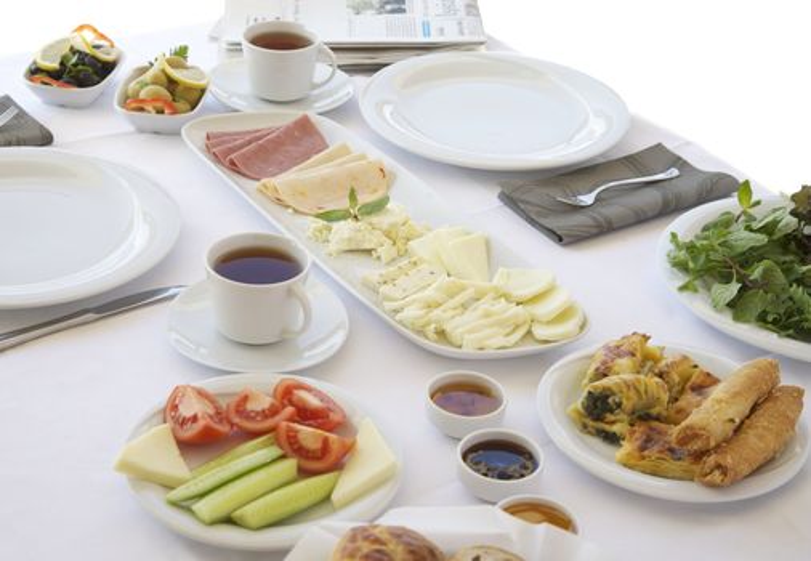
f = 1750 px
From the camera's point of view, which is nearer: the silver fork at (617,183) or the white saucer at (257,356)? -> The white saucer
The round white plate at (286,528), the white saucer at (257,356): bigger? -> The round white plate
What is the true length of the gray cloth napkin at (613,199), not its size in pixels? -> 21 centimetres
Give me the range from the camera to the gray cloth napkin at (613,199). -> 163 centimetres
